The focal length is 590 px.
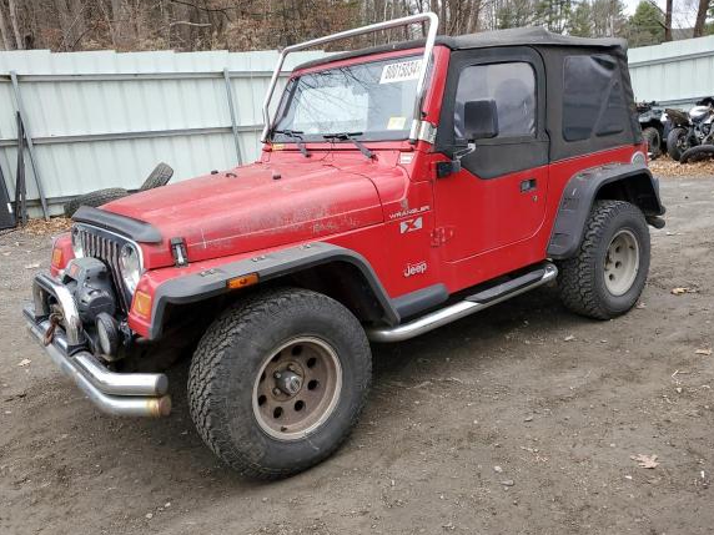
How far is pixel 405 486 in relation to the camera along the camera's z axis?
109 inches

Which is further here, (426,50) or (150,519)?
(426,50)

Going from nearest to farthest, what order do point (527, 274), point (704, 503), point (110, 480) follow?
point (704, 503), point (110, 480), point (527, 274)

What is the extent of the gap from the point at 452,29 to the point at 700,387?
14.4 m

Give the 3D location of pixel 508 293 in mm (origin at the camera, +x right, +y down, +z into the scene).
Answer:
(989, 171, 3860)

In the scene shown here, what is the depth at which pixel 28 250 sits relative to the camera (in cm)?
815

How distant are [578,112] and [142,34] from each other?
55.7 ft

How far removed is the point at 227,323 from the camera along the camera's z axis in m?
2.68

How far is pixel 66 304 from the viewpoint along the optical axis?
2.79 m

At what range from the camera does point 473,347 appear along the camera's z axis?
4.27 meters

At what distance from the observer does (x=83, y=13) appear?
1921 cm

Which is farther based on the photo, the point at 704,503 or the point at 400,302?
the point at 400,302

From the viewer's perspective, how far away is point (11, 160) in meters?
9.68

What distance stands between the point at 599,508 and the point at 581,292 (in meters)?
2.10

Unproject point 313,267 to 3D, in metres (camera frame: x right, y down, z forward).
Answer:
(-0.22, 0.00, 3.03)

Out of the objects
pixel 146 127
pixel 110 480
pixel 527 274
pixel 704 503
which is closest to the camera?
pixel 704 503

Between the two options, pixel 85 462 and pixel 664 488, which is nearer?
pixel 664 488

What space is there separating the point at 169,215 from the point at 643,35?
4676cm

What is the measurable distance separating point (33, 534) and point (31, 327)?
1194mm

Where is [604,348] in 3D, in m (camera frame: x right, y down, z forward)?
(1.72, 0.56, 4.12)

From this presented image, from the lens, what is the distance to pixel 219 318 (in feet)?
9.04

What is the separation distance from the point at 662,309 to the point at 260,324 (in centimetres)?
352

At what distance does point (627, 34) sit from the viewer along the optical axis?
4288 centimetres
